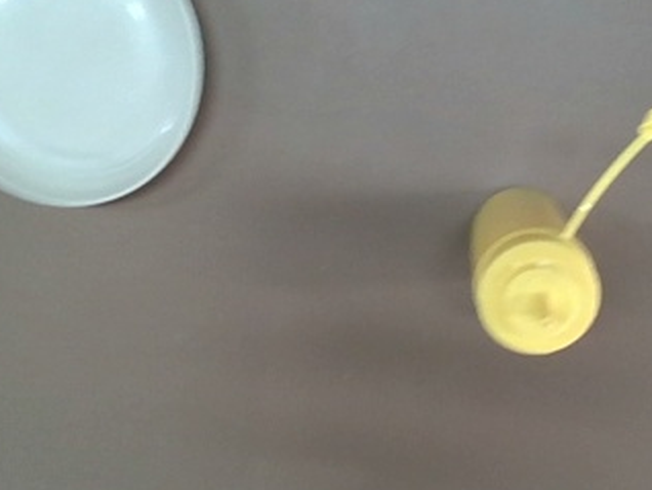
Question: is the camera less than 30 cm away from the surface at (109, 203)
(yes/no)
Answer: No

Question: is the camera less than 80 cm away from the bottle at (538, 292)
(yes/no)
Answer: Yes

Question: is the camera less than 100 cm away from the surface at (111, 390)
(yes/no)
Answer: Yes

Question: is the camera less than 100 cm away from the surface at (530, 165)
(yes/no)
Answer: Yes

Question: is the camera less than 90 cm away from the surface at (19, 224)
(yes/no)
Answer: Yes

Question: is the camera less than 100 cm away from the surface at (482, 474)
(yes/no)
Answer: Yes

